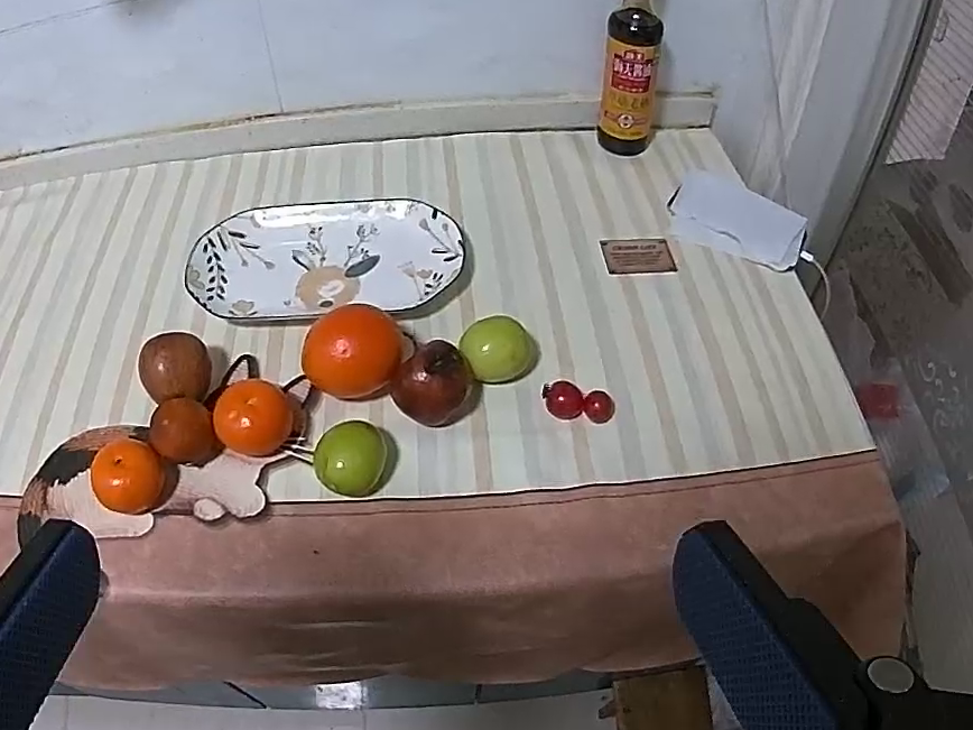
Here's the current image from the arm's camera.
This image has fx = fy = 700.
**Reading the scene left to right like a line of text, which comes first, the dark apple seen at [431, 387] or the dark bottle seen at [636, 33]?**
The dark apple.

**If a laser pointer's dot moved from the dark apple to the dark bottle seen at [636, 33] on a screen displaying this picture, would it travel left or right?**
Right.

